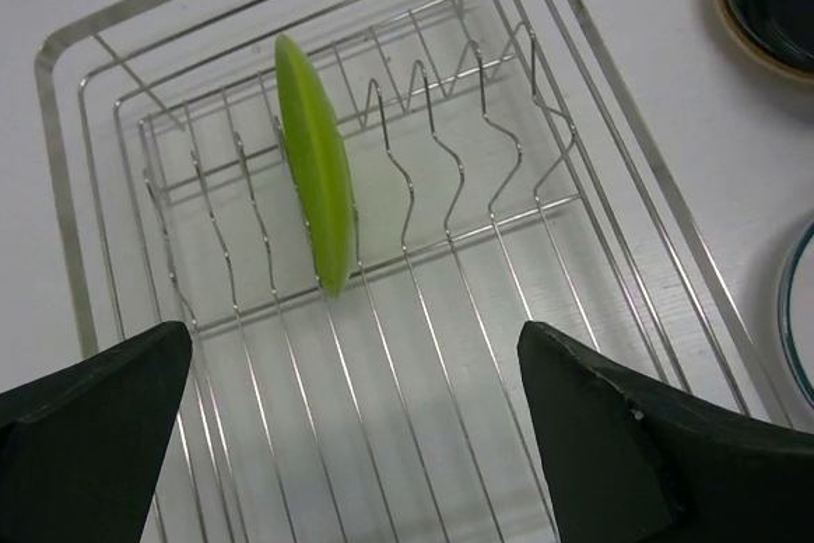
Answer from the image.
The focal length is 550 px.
How far are the pincers' tips from the rack seen at (354, 458)? Answer in centimetres.
22.4
How far is it from the fingertips to the blue-centred plate seen at (797, 279)? Answer in centimetres.
29.9
